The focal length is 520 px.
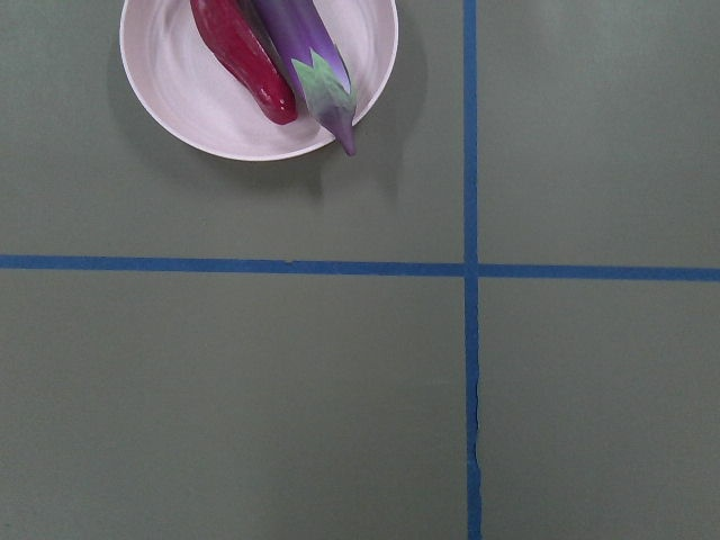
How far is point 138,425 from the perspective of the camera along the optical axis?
370mm

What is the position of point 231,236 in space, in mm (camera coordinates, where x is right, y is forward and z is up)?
(-95, 387, 26)

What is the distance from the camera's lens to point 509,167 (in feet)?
1.30

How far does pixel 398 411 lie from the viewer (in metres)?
0.37

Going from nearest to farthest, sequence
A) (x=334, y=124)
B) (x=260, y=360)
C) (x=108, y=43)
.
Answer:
(x=334, y=124) < (x=260, y=360) < (x=108, y=43)

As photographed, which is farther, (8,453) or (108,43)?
(108,43)

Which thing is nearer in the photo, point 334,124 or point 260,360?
point 334,124

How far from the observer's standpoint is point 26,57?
1.316 ft

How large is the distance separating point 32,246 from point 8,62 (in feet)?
0.48

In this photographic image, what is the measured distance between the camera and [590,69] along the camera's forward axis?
1.329ft

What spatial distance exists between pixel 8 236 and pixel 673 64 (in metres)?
0.52

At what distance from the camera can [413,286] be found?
38.5 cm

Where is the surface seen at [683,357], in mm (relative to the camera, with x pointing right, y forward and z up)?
(236, 380, -62)

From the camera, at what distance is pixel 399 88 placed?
402 mm

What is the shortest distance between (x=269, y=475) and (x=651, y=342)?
292 millimetres

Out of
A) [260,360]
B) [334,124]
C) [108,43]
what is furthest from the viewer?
[108,43]

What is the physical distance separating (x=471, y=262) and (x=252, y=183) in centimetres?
17.4

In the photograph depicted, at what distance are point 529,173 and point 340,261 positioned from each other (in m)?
0.16

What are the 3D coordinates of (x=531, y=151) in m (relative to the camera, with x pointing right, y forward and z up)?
(0.130, 0.397, 0.092)

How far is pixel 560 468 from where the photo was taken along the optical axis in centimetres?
37.1

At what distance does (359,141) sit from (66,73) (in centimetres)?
23.1

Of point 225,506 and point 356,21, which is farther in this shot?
point 356,21

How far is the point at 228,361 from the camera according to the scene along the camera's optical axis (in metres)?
0.38
